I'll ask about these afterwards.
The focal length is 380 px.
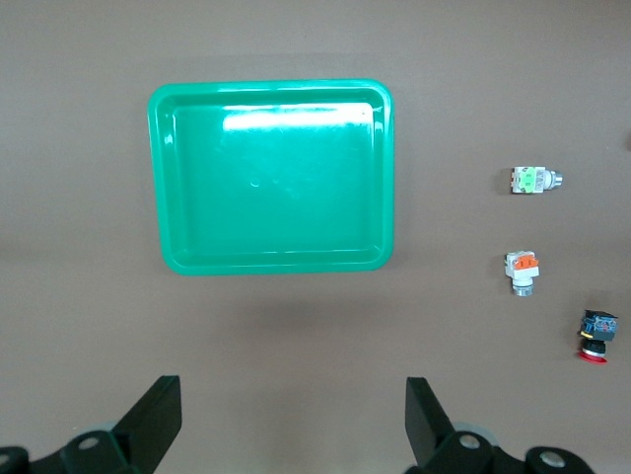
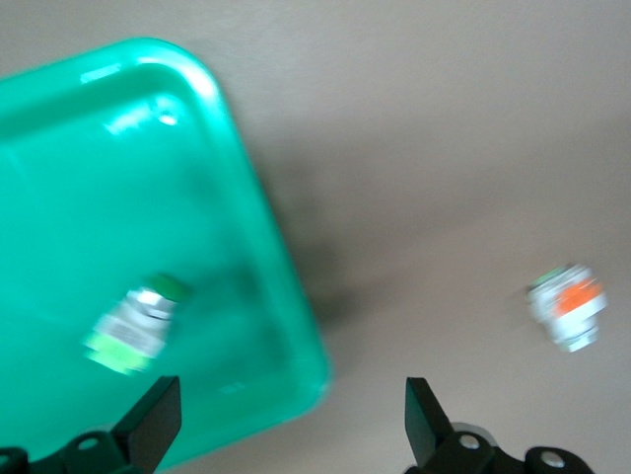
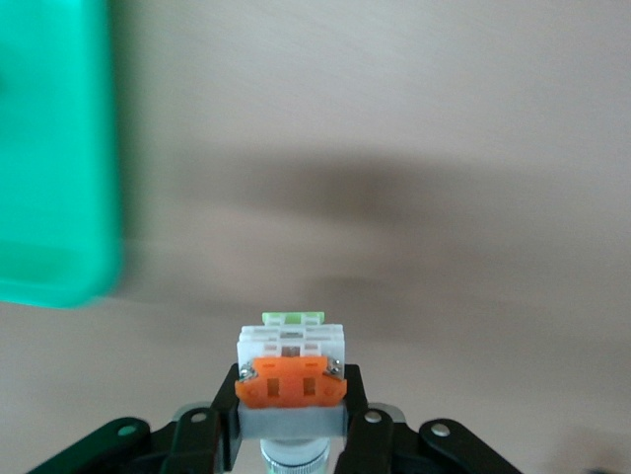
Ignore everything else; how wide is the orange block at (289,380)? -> Maybe 0.7 in.
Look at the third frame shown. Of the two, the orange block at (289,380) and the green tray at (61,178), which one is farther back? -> The green tray is further away.
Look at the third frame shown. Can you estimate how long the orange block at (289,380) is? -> Maybe 1.4 in.
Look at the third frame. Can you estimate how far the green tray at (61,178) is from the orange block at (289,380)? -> About 7.1 in.
